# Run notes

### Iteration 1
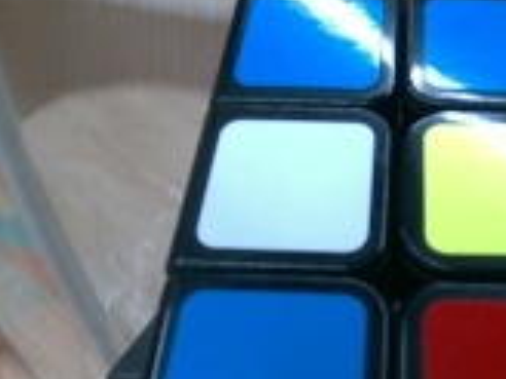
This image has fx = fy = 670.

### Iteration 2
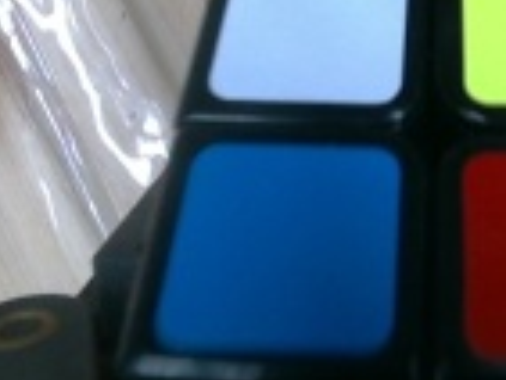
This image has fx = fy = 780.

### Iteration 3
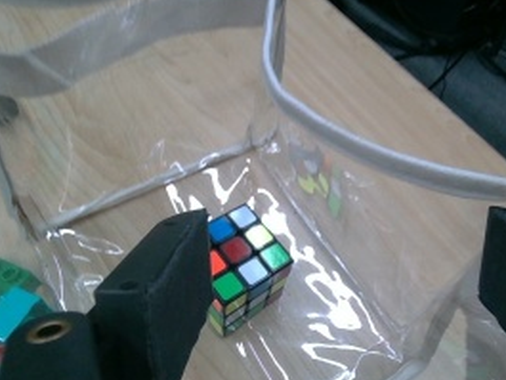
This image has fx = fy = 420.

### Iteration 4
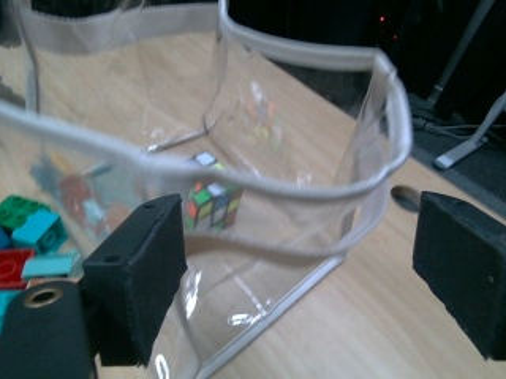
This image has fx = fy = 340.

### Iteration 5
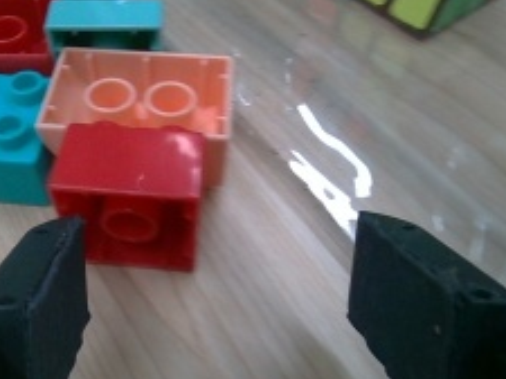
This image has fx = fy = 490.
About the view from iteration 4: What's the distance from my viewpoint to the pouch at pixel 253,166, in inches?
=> 16.8 inches
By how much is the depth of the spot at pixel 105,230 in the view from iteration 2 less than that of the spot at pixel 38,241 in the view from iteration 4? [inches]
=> 2.2 inches
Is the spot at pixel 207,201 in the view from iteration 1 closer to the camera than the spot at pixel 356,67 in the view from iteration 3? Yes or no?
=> yes
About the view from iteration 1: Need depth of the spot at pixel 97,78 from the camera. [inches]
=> 16.8 inches
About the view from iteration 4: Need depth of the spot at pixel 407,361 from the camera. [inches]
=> 11.1 inches
